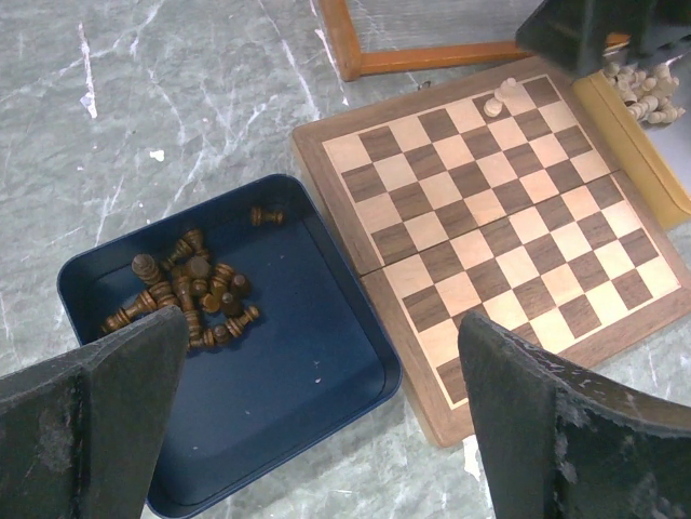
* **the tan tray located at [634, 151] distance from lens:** 43.9 cm
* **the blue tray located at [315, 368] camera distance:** 36.7 cm
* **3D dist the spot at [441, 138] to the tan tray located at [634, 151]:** 18.5 cm
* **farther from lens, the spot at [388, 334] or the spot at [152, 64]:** the spot at [152, 64]
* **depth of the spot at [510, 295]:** 39.0 cm
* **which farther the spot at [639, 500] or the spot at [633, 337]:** the spot at [633, 337]
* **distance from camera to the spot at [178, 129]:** 41.3 cm
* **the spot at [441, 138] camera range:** 42.8 cm
